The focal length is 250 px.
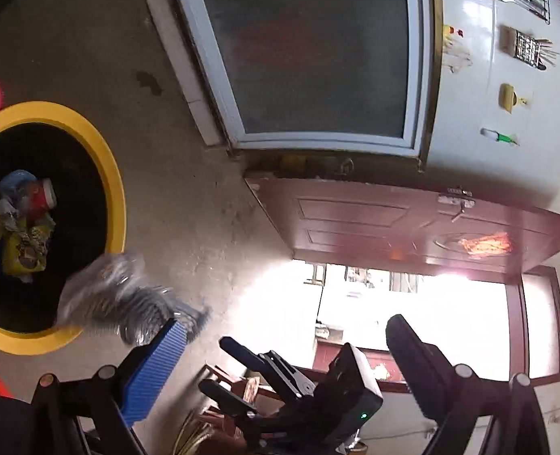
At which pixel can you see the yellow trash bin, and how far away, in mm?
(96, 149), 237 mm

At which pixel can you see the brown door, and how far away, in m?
[407, 222], 1.200 m

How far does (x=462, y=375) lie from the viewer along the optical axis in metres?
0.057

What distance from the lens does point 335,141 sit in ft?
2.334

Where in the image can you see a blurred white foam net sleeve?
[124,294]

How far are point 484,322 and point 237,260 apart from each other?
9.725 feet

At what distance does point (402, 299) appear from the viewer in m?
3.181

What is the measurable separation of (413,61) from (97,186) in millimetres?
685

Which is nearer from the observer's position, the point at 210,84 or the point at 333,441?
the point at 333,441

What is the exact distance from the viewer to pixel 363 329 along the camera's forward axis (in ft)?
11.343

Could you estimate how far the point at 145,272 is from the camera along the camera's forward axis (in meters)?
0.647

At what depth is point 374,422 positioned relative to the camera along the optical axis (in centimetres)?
105.3

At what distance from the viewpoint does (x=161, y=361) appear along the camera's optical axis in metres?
0.081

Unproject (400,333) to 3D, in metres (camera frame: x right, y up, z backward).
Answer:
(0.051, -0.044, -0.089)

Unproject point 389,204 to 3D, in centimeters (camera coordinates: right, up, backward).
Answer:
(51.9, 11.8, -110.6)

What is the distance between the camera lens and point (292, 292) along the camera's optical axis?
2.164 meters

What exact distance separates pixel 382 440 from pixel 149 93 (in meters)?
1.946

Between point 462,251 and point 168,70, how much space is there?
1796 mm

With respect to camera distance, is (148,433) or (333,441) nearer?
(333,441)
